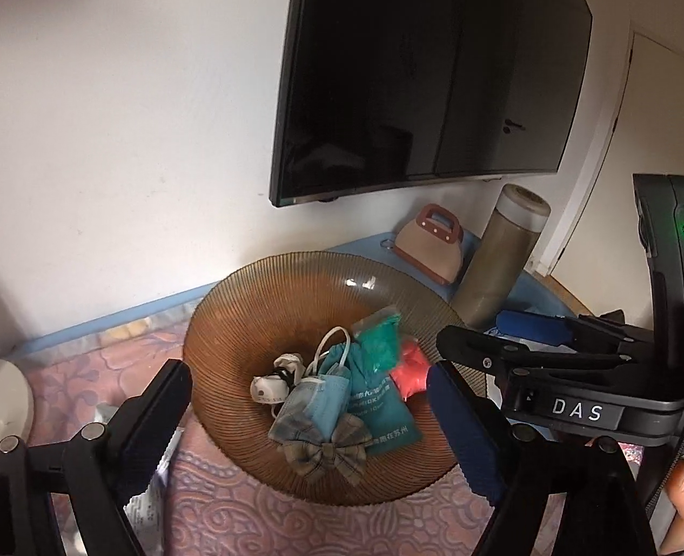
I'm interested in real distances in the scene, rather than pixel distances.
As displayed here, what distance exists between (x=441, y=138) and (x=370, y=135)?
0.416 ft

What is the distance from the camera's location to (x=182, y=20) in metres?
0.206

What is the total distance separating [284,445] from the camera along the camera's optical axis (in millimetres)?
234

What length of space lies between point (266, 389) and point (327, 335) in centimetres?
9.4

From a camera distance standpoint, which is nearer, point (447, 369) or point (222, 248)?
point (447, 369)

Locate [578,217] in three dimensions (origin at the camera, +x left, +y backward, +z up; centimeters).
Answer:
(-169.2, -189.6, 41.1)

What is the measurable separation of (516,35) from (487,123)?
161 millimetres

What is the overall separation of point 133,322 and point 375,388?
0.279 metres

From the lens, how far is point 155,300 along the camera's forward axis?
0.367 metres

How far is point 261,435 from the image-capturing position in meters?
0.243

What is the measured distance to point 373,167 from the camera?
1.081 ft

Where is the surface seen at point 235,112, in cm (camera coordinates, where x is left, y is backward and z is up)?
(10.7, -30.2, 17.2)

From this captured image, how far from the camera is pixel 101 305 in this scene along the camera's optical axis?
318 millimetres

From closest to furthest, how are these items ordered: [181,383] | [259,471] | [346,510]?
[181,383]
[259,471]
[346,510]

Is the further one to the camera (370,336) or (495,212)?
(495,212)

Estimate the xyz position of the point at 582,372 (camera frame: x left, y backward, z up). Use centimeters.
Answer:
(-10.2, -10.8, -3.9)

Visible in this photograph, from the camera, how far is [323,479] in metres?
0.213

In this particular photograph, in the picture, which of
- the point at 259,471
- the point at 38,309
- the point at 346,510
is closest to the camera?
the point at 259,471

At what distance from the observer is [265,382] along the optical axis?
27.7cm

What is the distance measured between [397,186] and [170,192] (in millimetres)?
254

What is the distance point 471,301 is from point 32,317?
0.555 m

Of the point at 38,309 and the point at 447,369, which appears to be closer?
the point at 447,369

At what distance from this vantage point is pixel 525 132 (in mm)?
541
